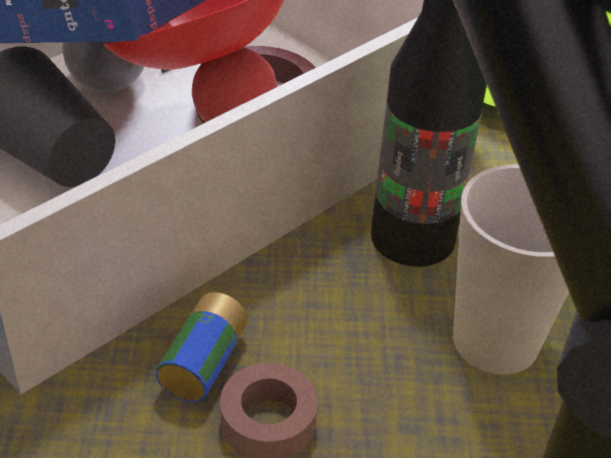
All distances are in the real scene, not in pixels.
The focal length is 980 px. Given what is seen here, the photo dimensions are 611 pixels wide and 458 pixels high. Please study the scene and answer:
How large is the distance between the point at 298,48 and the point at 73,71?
7.93 inches

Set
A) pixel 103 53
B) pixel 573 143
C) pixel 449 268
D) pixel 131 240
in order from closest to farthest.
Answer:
pixel 573 143 < pixel 131 240 < pixel 449 268 < pixel 103 53

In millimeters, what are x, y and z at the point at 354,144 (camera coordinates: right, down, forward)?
(35, -60, 692)

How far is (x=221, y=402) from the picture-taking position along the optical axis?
557 mm

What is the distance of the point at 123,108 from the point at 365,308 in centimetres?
27.8

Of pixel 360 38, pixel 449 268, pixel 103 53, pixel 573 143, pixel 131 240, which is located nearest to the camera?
pixel 573 143

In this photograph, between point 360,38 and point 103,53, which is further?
point 360,38

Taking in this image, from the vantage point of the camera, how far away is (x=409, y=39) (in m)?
0.582

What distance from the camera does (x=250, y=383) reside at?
0.568 m

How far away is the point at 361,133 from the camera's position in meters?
0.690

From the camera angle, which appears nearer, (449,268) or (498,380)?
(498,380)

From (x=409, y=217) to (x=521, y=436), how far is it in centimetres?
15.8

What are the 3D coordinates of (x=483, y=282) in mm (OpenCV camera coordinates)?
(100, 30, 552)

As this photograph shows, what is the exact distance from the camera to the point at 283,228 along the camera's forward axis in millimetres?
683

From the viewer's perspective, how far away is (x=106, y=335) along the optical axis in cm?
60.6

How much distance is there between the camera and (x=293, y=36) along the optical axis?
2.872 feet

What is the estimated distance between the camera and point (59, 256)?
0.539 metres

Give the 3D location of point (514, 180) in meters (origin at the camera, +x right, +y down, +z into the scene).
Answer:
(0.123, -0.028, 0.580)

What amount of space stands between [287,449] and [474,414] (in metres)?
0.116

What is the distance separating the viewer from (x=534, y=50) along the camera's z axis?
1.019 ft

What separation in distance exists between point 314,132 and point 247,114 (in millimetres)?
72

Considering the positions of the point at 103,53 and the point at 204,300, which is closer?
the point at 204,300

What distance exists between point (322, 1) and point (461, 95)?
282 mm
